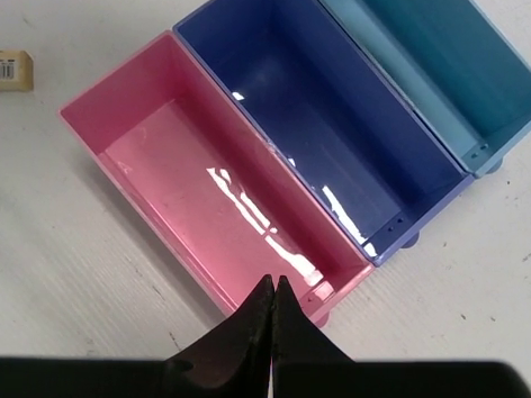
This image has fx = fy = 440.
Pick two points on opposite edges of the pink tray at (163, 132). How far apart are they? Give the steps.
True span: about 17.0 cm
Opposite edges: (113, 72), (324, 320)
Span in pixels = sqrt((324 - 113)^2 + (320 - 72)^2) = 326 px
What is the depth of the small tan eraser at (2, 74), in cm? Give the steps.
True span: about 2.4 cm
Opposite edges: (2, 51), (2, 90)
Span in pixels = 90 - 51 = 39 px
Distance = focal length * true span / span in pixels = 440 * 2.4 / 39 = 27.1 cm
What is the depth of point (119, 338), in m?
0.280
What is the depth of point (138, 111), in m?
0.278
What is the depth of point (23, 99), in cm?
28.8
